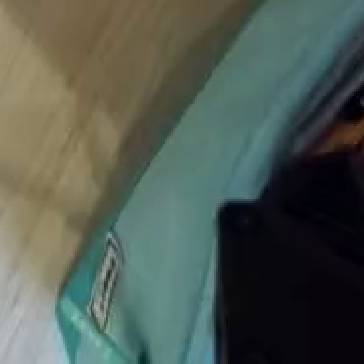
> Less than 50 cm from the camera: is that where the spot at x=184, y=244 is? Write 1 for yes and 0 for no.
1
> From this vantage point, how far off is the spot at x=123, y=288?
About 25.1 cm from the camera.
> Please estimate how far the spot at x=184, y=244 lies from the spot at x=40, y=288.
~10.9 cm
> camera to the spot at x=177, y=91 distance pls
About 28.4 cm.
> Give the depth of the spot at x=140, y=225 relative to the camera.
Estimated at 24.7 cm.
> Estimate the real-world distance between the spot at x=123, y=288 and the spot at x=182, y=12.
I get 10.6 cm.
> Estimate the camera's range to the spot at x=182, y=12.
Looks like 27.3 cm.
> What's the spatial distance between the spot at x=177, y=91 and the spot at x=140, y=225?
6.4 cm or so.
